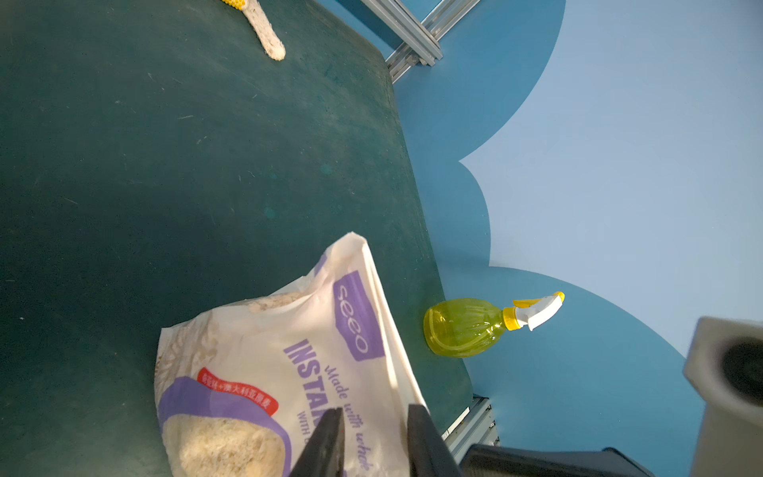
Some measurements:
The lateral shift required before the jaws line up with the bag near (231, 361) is 6.8 centimetres to the left.
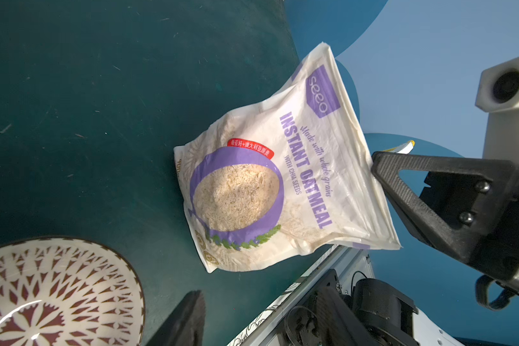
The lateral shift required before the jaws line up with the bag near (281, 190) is 1.7 centimetres to the right.
